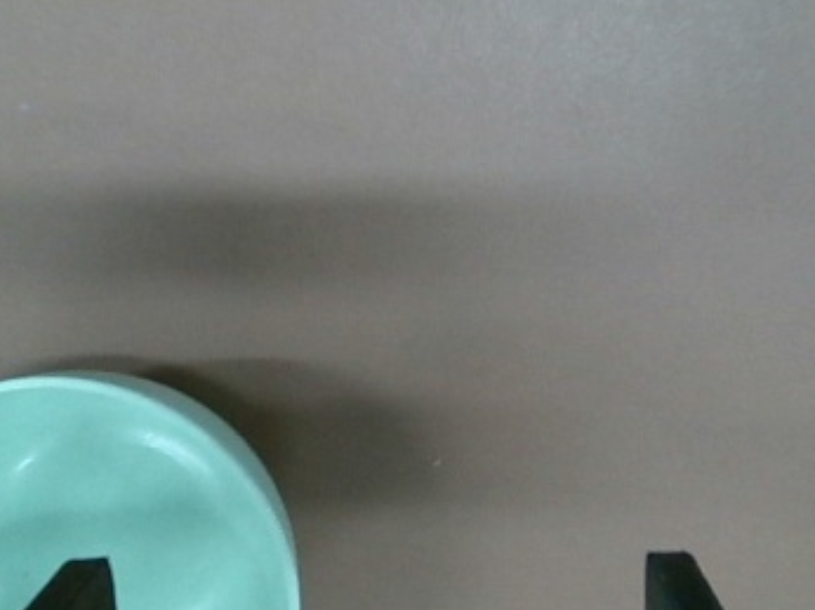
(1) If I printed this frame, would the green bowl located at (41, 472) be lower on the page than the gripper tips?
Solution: no
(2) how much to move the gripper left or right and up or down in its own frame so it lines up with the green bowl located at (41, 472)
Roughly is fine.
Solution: 121 millimeters to the left, 33 millimeters down
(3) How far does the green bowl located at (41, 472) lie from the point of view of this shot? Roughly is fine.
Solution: 302 millimeters
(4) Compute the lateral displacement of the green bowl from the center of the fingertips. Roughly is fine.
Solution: 121 millimeters to the left
